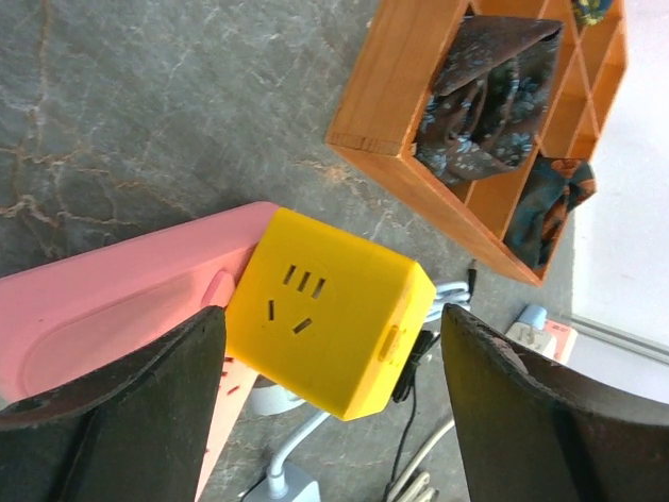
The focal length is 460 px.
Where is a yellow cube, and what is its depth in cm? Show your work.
Pixel: (330, 308)
Edge pixels: (241, 277), (409, 354)
Size in the image = √((409 - 241)² + (354 - 277)²) = 185 px
True size ≈ 6.9 cm
Depth = focal length · true size / size in the image = 460 · 6.9 / 185 = 17.2 cm
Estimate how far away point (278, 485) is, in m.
0.273
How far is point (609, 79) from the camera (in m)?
0.490
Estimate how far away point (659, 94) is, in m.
0.521
